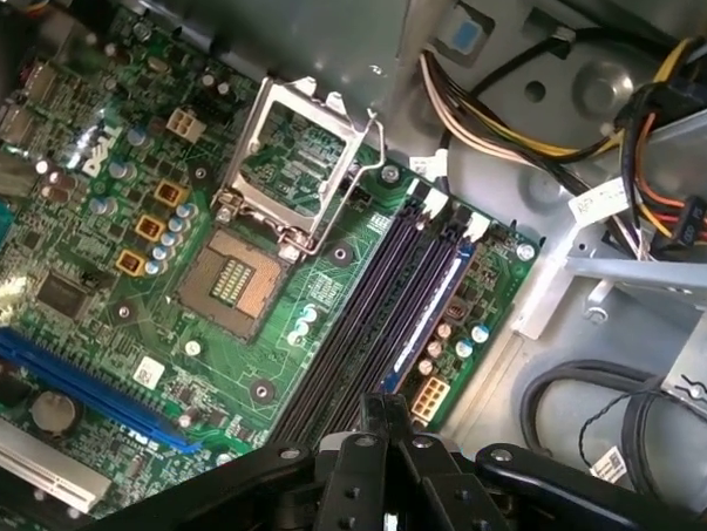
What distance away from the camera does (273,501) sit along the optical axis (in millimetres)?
100

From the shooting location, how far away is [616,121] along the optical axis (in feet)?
0.607

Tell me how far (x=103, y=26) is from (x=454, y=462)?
22.7 centimetres

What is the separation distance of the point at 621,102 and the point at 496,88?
0.202ft

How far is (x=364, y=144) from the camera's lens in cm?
21.0

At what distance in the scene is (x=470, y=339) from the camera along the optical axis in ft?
0.705

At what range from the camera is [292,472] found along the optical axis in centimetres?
10.1

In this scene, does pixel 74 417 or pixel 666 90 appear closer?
pixel 666 90

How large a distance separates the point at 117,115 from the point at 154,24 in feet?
0.149

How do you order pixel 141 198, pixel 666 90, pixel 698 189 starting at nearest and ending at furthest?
pixel 666 90 < pixel 698 189 < pixel 141 198

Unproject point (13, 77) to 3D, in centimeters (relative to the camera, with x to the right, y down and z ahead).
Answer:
(-12.3, -6.8, 16.5)

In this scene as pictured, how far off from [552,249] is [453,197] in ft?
0.187

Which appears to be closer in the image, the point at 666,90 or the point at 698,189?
the point at 666,90

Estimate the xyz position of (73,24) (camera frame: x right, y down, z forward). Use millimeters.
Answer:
(-116, -100, 189)

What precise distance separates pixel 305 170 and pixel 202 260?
0.063 metres

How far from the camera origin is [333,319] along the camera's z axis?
21.7 cm

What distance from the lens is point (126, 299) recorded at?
21.6cm

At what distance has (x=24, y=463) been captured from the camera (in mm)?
205

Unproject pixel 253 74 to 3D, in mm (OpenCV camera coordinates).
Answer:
(-47, -90, 217)

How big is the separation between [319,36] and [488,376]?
6.80 inches

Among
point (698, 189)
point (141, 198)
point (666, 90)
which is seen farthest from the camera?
point (141, 198)

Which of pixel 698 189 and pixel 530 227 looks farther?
pixel 530 227

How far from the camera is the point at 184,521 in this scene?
81mm
